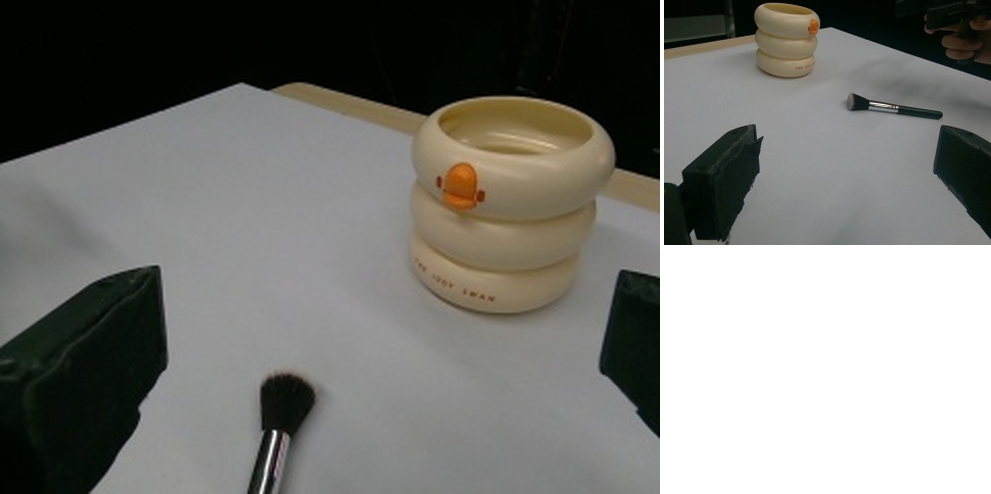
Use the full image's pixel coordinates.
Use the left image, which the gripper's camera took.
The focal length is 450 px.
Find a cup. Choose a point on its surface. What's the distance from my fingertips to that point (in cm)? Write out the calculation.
Where the fingertips would meet: at (373, 273), depth ≈ 11.2 cm
Cup: at (508, 200), depth ≈ 21.0 cm
Forward = object depth - fingertip depth = 21.0 - 11.2 = 9.8 cm
Right of the fingertips ≈ 7.1 cm
Down from the fingertips ≈ -2.8 cm
Distance = √(forward² + right² + down²) = √(9.8² + 7.1² + (-2.8)²) = 12.4 cm
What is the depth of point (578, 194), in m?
0.212
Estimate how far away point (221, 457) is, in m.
0.204
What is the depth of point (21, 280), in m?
0.317
